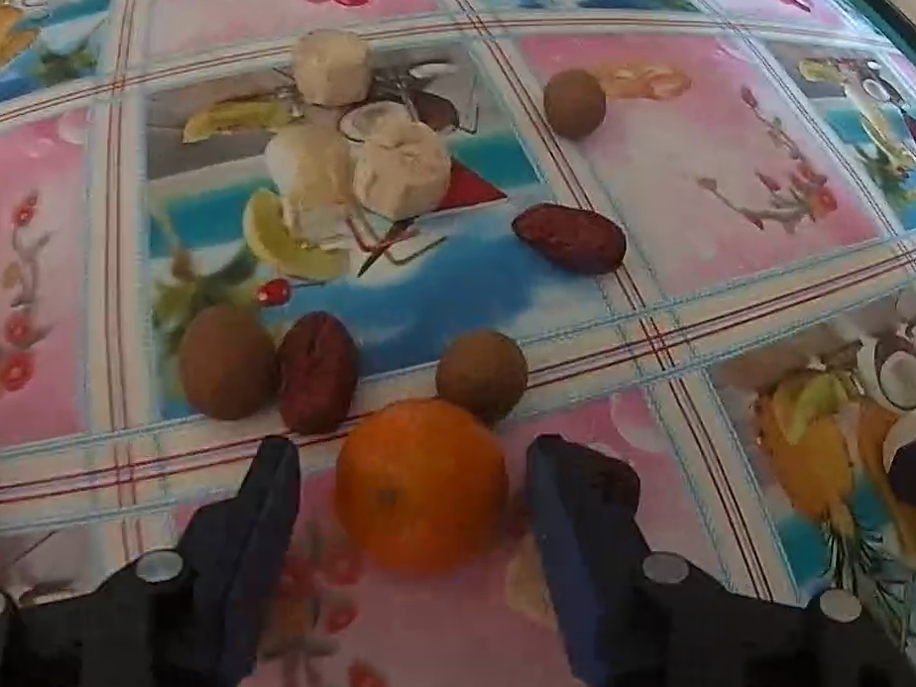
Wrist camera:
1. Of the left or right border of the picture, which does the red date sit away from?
right
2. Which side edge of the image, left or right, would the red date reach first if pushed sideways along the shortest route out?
left
